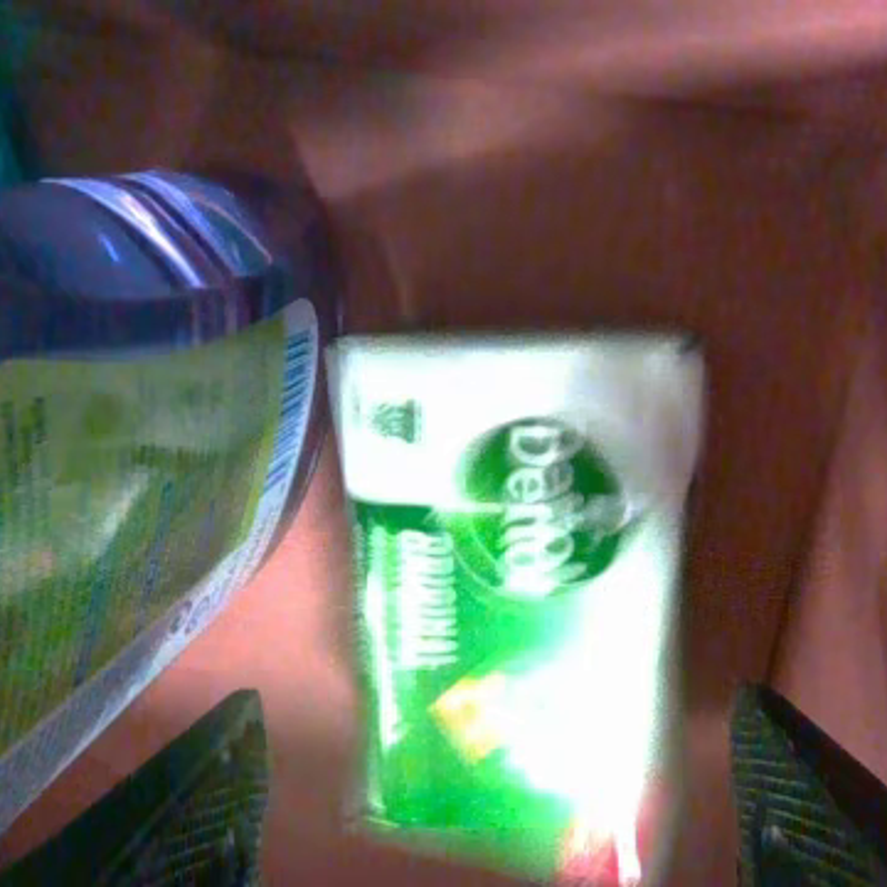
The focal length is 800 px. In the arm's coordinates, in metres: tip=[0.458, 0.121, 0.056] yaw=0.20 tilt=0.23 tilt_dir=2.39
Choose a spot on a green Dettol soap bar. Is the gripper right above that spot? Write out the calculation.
Green Dettol soap bar: at (516, 434)
Spot straight below the gripper: (504, 620)
Offset right in the picture ≈ 0.002 m
Offset up in the picture ≈ 0.029 m
Picture right, in the arm's axes = (cos(yaw), sin(yaw)) = (cos(0.20), sin(0.20)) = (0.980, 0.199)
Picture up, in the arm's axes = (-sin(yaw), cos(yaw)) = (-0.199, 0.980)
Move = offset right × picture right + offset up × picture up = 0.002 × (0.980, 0.199) + 0.029 × (-0.199, 0.980) = (-0.004, 0.029) m
Goal = tip + move = (0.458, 0.121) + (-0.004, 0.029) = (0.454, 0.150) m
Distance to move = √((-0.004)² + 0.029²) = 0.029 m
Lined up (within 0.02 m)? 0.029 ≥ 0.02, so no
